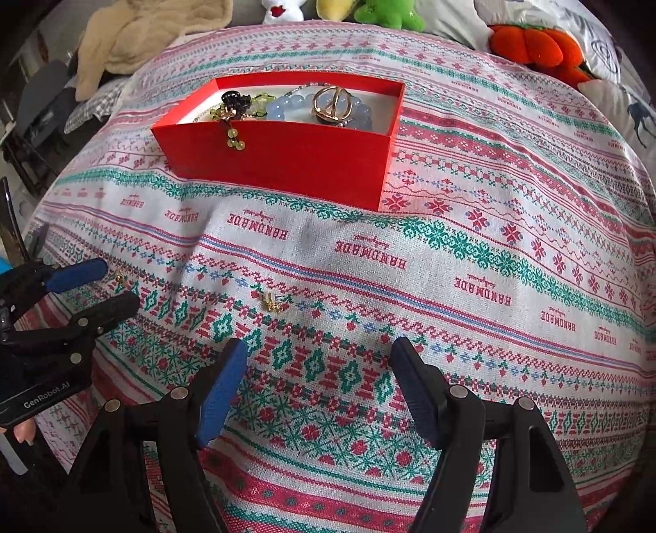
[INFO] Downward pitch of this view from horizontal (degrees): 66°
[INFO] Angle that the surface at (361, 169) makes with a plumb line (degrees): 4°
